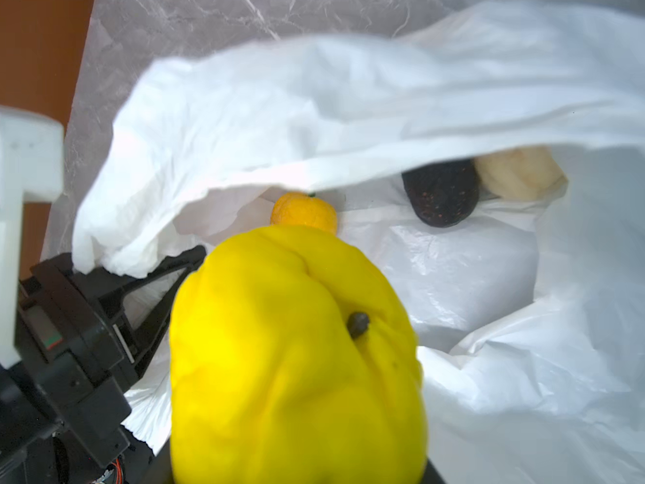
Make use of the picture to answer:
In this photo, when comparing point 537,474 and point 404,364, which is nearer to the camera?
point 404,364

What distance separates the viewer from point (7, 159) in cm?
10.2

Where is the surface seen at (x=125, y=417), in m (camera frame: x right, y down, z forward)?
(-0.092, 0.076, 0.145)

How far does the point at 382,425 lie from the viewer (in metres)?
0.063

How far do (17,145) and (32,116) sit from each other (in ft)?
0.038

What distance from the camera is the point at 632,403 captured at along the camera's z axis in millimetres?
248

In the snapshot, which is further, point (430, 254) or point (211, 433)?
point (430, 254)

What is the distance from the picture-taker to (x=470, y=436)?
0.277 metres

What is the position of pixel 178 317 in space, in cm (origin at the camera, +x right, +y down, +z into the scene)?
(-3.3, 1.6, 7.1)

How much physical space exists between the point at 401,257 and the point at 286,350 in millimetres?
264

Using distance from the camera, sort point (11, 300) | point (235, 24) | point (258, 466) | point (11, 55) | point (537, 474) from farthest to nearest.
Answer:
point (11, 55)
point (235, 24)
point (537, 474)
point (11, 300)
point (258, 466)

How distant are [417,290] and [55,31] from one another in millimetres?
734

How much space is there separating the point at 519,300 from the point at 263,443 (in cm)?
27.8

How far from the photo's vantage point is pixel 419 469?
0.211 ft

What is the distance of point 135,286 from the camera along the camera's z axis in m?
0.159

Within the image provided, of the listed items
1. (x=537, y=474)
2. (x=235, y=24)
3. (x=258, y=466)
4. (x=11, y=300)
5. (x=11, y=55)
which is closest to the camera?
(x=258, y=466)

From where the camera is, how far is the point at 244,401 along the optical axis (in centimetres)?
5.9

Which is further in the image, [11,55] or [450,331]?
[11,55]

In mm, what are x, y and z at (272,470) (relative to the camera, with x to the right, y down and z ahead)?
(-9, 36, 55)

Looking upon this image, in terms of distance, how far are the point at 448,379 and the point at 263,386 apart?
268 millimetres

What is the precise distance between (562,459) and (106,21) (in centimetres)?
81.0

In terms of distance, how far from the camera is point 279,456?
0.056m

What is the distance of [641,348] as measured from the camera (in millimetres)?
250
